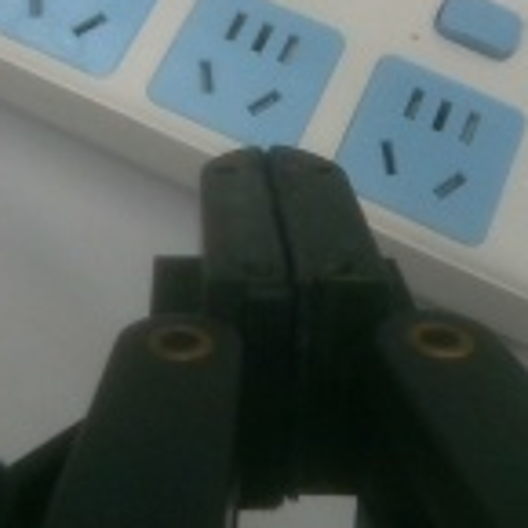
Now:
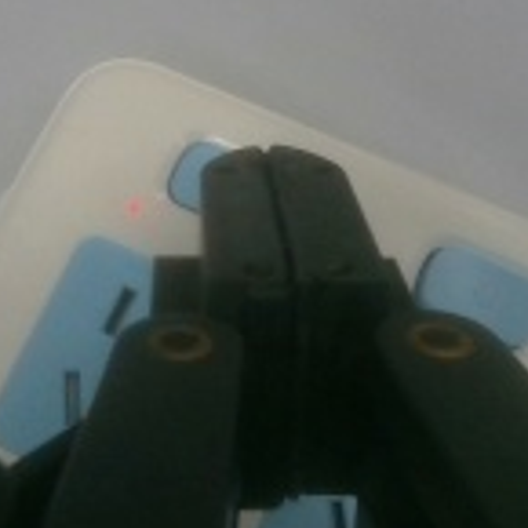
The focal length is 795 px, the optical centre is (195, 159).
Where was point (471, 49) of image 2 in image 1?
out of view
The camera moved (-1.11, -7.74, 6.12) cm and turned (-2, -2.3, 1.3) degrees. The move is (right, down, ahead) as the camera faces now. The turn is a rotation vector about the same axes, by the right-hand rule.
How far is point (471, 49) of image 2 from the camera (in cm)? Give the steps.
Same point in image 1: out of view, so can't triangulate
Estimated depth ≈ 17.0 cm
